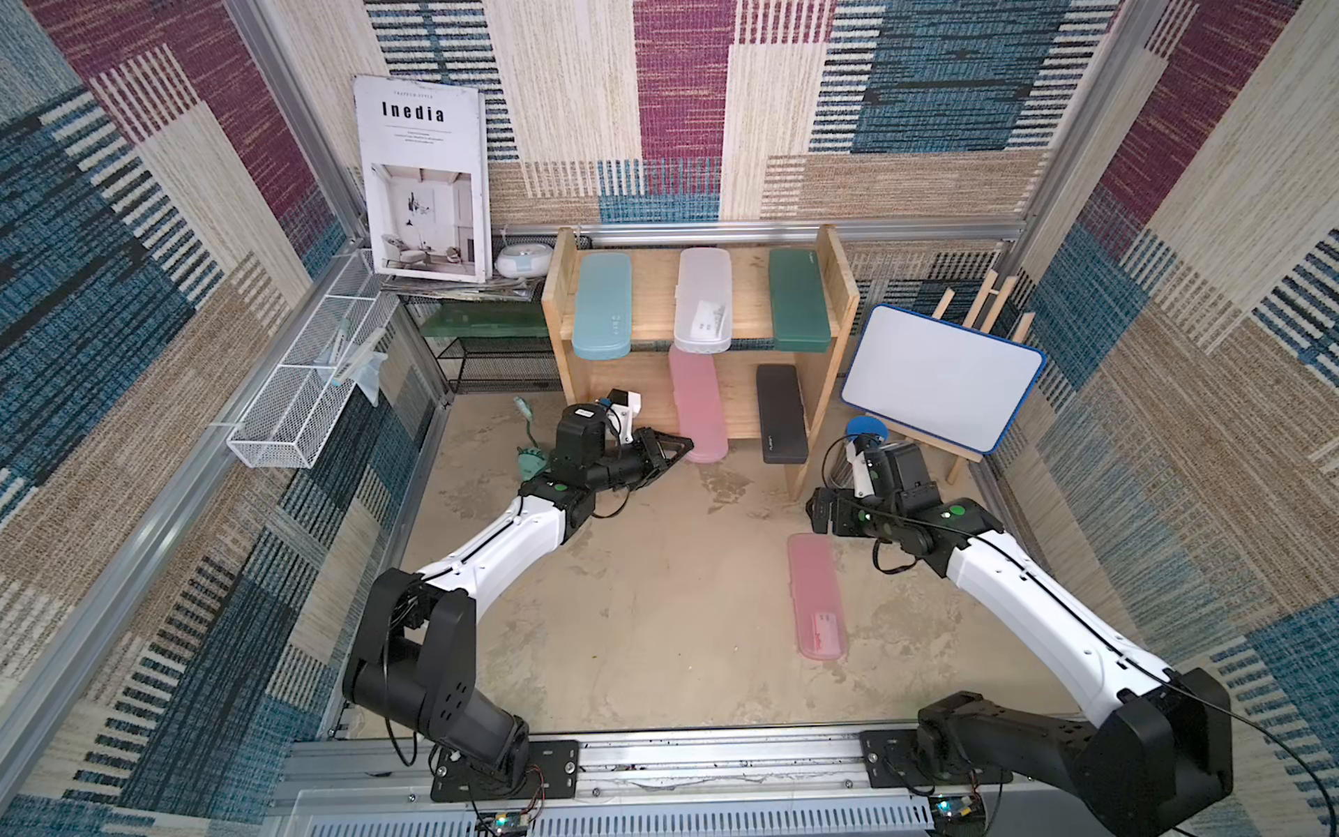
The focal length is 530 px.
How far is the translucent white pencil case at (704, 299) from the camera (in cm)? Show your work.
Endpoints: (676, 299), (732, 299)
Real size ≈ 7.6 cm
Size in pixels = 732 − 676 = 56 px
Depth = focal length × real size / size in pixels = 530 × 7.6 / 56 = 71.9 cm
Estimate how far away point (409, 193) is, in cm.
79.6
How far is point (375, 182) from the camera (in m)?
0.790
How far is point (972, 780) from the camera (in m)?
0.733
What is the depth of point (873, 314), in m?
0.995
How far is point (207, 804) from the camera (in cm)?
63.6
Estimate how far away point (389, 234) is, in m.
0.816
